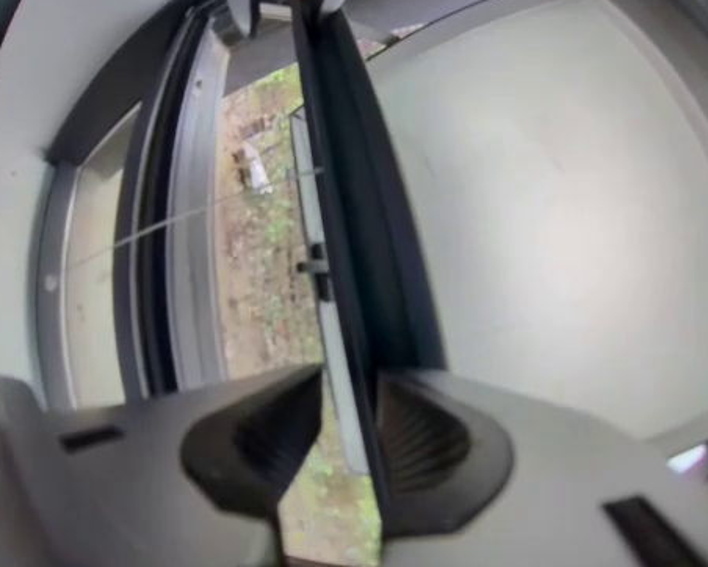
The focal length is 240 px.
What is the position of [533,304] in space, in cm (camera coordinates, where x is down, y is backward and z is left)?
(3.6, -28.9, -25.1)

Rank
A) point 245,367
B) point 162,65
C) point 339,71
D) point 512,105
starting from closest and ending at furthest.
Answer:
point 339,71 < point 162,65 < point 512,105 < point 245,367

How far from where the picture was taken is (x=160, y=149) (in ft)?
0.559

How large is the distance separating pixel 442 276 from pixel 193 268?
33.9 centimetres

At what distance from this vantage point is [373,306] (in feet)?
0.399

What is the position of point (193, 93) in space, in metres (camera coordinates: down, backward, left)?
(-0.248, -0.213, 0.216)

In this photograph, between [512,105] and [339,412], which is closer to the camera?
[512,105]

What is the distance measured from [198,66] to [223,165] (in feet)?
5.272

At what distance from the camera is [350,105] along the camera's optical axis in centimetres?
12.0

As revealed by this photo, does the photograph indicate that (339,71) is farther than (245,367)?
No

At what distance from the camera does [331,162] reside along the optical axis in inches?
4.85

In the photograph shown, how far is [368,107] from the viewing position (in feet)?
0.383

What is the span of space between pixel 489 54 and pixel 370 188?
45.0 cm

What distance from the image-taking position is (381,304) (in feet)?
0.397

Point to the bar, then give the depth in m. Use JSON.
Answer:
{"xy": [348, 249], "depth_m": 0.123}

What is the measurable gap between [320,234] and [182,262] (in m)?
0.292

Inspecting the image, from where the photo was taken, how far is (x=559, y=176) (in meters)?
0.252

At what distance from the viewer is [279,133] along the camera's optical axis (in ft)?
5.448
